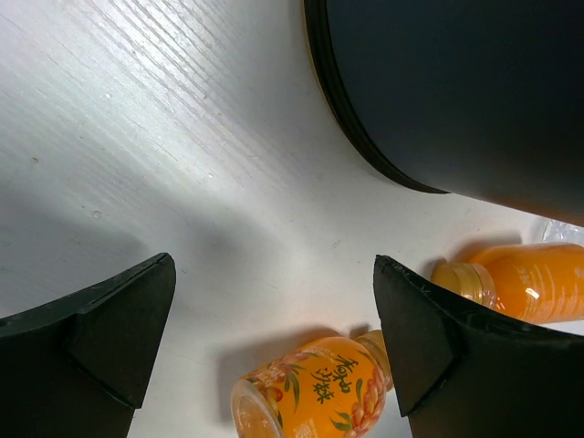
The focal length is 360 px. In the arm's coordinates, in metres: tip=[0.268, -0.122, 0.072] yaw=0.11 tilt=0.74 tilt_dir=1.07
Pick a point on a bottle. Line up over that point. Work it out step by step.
Bottle: at (325, 390)
Going straight down, the gripper lands at: (227, 224)
Error right in the image: about 0.030 m
Error up in the image: about -0.080 m
Image right, in the arm's axes = (cos(yaw), sin(yaw)) = (cos(0.11), sin(0.11)) = (0.994, 0.110)
Image up, in the arm's axes = (-sin(yaw), cos(yaw)) = (-0.110, 0.994)
Move = error right * image right + error up * image up = 0.030 * (0.994, 0.110) + (-0.080) * (-0.110, 0.994) = (0.039, -0.076) m
New position = tip + move = (0.268, -0.122) + (0.039, -0.076) = (0.307, -0.198) m
Distance to move = sqrt(0.039^2 + (-0.076)^2) = 0.085 m
Lined up to begin with (within 0.02 m)? 0.085 >= 0.02, so no
